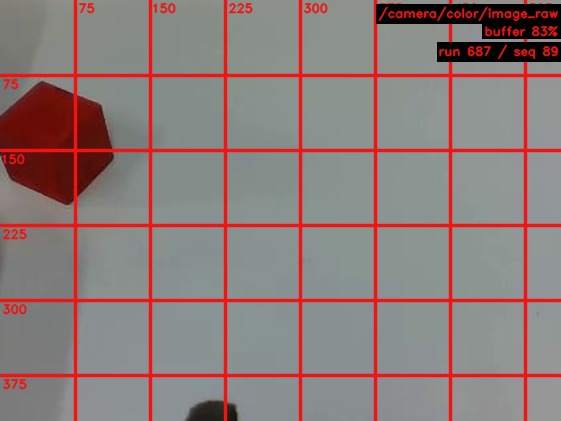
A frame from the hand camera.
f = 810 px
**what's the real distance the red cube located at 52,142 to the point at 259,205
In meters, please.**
0.133 meters

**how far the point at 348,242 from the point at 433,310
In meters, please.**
0.068 meters

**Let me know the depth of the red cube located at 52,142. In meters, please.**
0.495 meters

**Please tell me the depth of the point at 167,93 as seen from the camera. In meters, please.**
0.594 meters

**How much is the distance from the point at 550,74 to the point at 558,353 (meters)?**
0.238 meters

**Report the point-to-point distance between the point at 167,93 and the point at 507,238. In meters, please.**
0.262 meters

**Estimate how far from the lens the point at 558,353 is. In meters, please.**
0.441 meters

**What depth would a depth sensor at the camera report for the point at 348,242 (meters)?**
0.496 meters

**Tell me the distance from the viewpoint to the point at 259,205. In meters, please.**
0.519 meters

